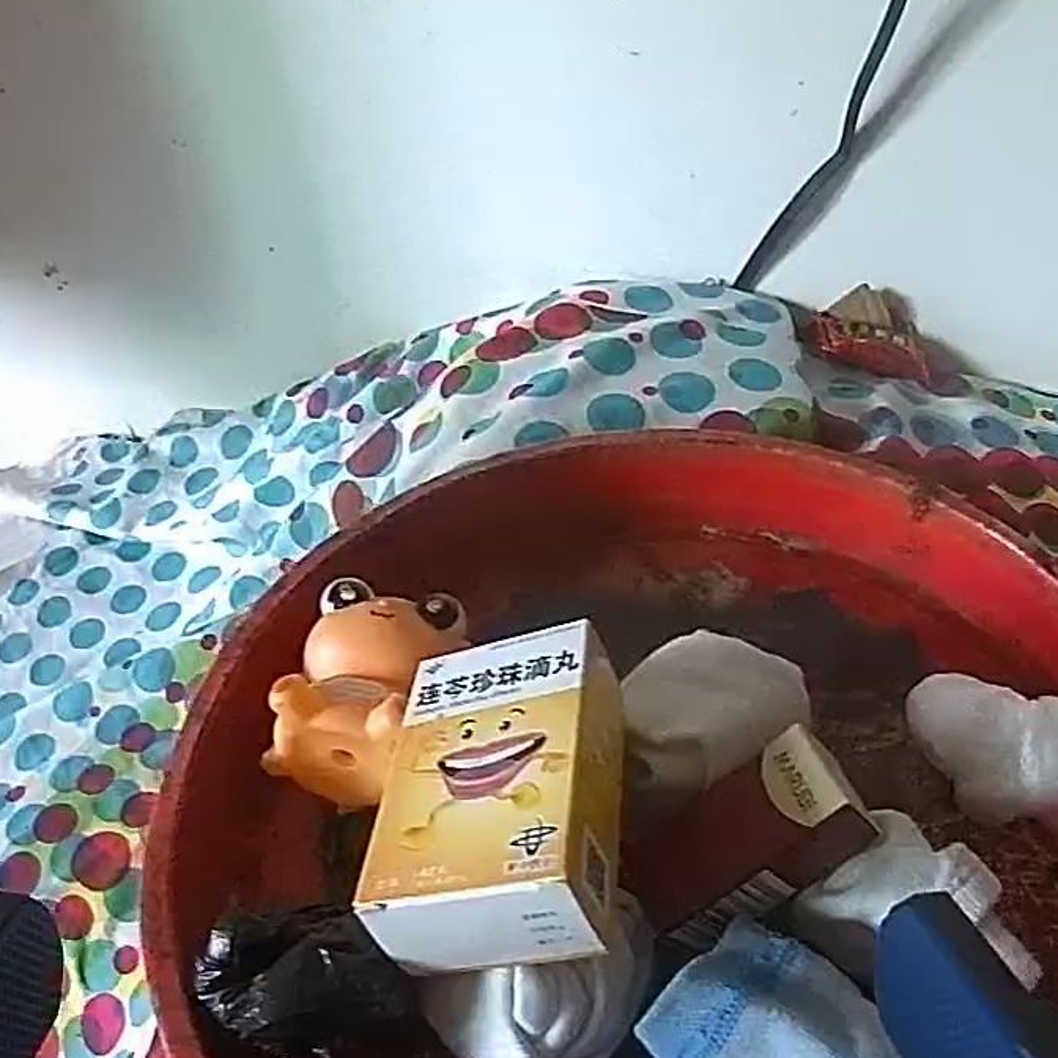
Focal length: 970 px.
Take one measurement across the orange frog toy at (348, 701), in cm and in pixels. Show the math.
True span ≈ 6.4 cm
Endpoints: (302, 786), (405, 600)
Apparent span = √((405 − 302)² + (786 − 600)²) = 213 px
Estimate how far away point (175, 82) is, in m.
0.461
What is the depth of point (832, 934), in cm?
23.4
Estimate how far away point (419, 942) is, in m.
0.207
